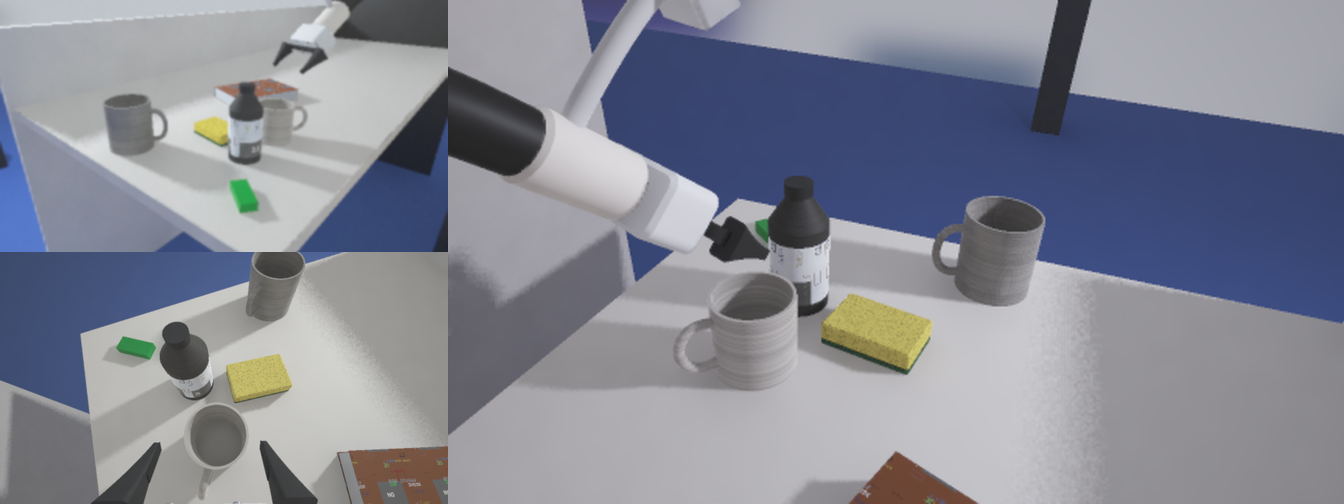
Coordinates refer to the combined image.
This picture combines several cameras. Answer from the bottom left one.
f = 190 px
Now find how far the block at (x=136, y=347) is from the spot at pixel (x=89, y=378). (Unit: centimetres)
10.2 centimetres.
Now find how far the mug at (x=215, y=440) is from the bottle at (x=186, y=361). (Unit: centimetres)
14.0 centimetres.
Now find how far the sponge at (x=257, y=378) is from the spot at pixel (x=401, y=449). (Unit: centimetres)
21.9 centimetres.
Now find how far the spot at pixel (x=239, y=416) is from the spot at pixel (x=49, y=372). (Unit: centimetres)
156.6 centimetres.
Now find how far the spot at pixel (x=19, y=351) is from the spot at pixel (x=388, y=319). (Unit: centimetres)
201.1 centimetres.
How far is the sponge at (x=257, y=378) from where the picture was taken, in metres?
0.322 metres.
